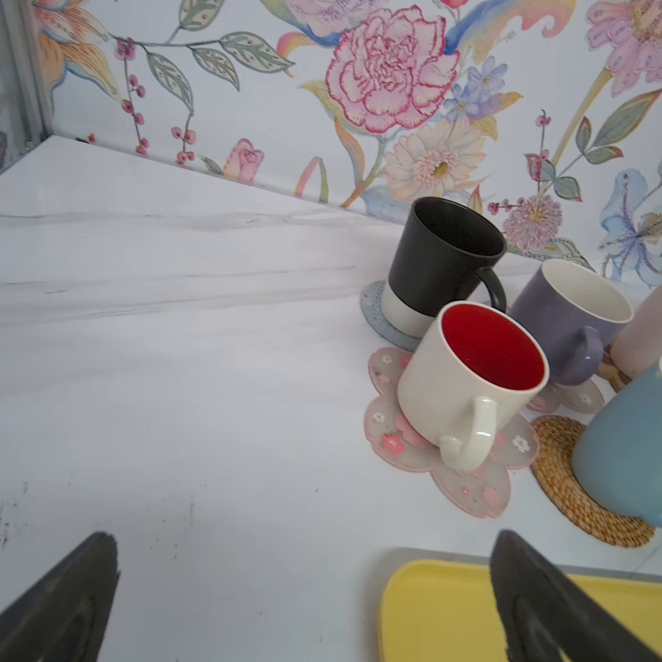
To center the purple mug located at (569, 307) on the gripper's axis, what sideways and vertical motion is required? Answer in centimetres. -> right 23.9; down 4.6
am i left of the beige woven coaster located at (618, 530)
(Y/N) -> Y
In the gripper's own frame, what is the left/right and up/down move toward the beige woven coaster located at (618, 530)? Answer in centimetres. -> right 24.5; down 17.3
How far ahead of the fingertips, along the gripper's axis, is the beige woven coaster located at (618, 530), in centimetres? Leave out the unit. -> 14.0
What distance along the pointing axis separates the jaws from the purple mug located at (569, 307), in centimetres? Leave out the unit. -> 25.4
